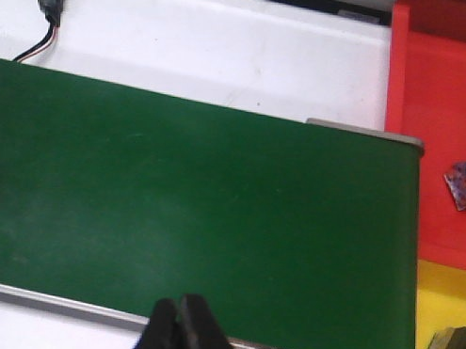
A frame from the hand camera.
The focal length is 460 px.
- Moving 70 cm along the pointing direction, do the gripper's fingertips undershoot the red tray at (x=435, y=87)? Yes or no?
= No
- In the frame, is the red tray at (x=435, y=87) right or left of the jaws?
= right
- Retreating from the red tray at (x=435, y=87): gripper down or up in the image?
= down
